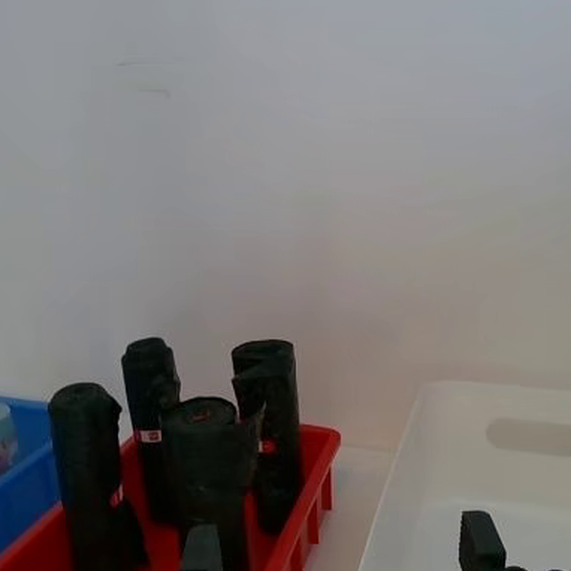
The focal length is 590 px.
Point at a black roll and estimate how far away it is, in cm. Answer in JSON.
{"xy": [263, 363], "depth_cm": 42.6}
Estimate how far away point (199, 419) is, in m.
0.345
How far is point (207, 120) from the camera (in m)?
0.541
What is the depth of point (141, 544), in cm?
43.4
